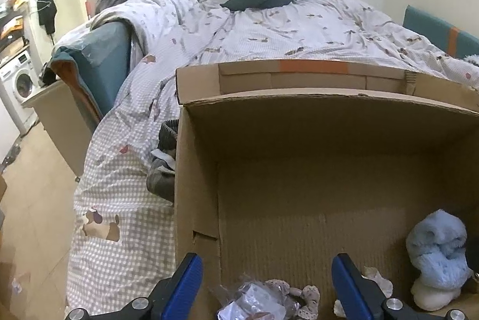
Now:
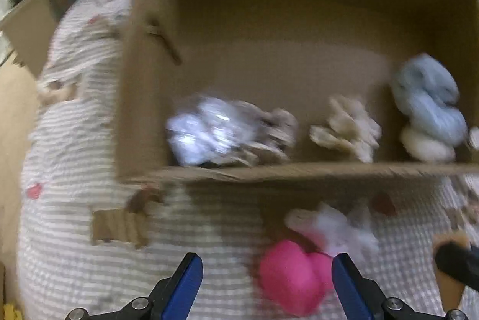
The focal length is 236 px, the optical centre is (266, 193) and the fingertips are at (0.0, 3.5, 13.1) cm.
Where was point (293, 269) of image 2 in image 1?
out of view
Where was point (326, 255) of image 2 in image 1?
out of view
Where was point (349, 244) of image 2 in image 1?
out of view
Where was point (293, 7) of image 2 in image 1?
[316, 171]
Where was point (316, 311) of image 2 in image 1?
out of view
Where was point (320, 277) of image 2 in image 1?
out of view
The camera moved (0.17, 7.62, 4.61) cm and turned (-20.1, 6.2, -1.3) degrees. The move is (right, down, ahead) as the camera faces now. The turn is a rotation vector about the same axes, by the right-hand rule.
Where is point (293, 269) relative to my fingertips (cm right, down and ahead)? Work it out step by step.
Match in image 1: out of view, so can't triangulate
Depth by eye ~ 12.5 cm
Right of the camera ~ 1.5 cm
Down from the camera ~ 4.2 cm
Offset = (right, down, depth) - fingertips = (1.5, 4.2, 12.5) - (0.0, 3.5, 13.1) = (1.5, 0.7, -0.6) cm
Between the fingers? yes
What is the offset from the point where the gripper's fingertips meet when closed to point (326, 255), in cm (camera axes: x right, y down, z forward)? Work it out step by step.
Match in image 1: out of view, so can't triangulate
Depth by eye ~ 13.8 cm
Right of the camera ~ 3.7 cm
Down from the camera ~ 3.8 cm
Offset = (right, down, depth) - fingertips = (3.7, 3.8, 13.8) - (0.0, 3.5, 13.1) = (3.7, 0.3, 0.7) cm
Between the fingers? maybe
